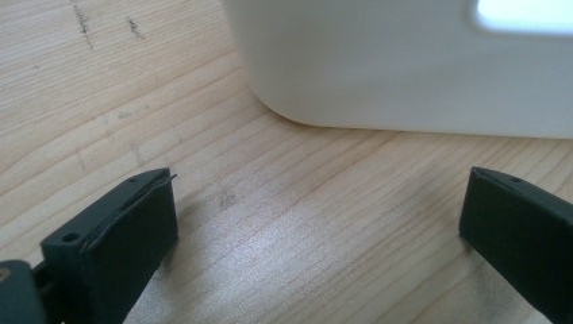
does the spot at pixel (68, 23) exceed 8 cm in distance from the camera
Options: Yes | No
Yes
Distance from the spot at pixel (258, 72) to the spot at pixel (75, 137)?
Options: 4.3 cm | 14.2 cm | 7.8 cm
7.8 cm
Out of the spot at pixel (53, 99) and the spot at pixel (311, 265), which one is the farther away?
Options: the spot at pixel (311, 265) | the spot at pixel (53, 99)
the spot at pixel (53, 99)
